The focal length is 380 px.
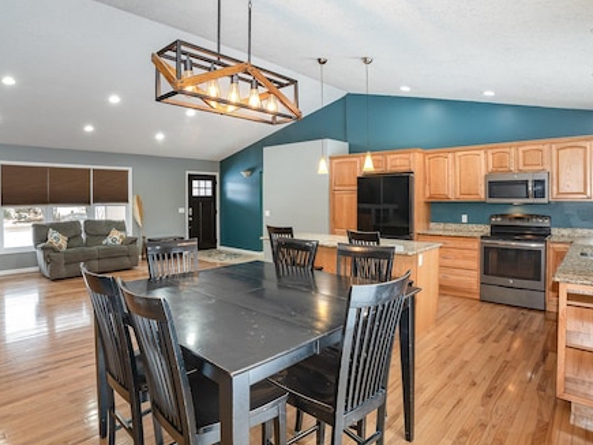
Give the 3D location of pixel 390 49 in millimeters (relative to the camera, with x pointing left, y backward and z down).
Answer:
(-869, -3556, -1625)

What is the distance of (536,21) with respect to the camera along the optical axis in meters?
2.38

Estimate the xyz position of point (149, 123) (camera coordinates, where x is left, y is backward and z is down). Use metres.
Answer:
(2.71, -6.65, -1.82)

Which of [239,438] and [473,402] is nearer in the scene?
[239,438]

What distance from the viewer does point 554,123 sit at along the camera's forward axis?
16.7 feet

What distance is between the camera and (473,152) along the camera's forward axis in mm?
5399

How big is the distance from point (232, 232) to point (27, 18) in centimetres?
637

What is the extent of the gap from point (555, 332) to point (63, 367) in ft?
15.1

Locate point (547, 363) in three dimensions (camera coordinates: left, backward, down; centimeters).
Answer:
(-201, -331, 113)

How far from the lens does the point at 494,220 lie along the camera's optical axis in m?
5.33

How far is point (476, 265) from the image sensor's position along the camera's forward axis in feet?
17.2

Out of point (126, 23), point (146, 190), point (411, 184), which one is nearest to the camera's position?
point (126, 23)

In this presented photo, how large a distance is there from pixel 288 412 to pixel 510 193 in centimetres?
416

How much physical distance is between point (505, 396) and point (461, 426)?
55cm

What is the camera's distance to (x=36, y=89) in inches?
191

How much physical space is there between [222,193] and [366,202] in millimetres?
4642

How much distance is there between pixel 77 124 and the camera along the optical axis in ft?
20.1

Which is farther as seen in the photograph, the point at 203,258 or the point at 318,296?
the point at 203,258

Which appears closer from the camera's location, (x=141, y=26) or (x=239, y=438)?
(x=239, y=438)

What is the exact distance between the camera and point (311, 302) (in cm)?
207

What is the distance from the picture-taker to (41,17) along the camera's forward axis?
3.61 meters

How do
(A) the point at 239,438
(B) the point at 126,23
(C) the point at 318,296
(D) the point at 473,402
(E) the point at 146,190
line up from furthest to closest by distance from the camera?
(E) the point at 146,190 → (B) the point at 126,23 → (D) the point at 473,402 → (C) the point at 318,296 → (A) the point at 239,438

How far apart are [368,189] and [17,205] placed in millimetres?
6222
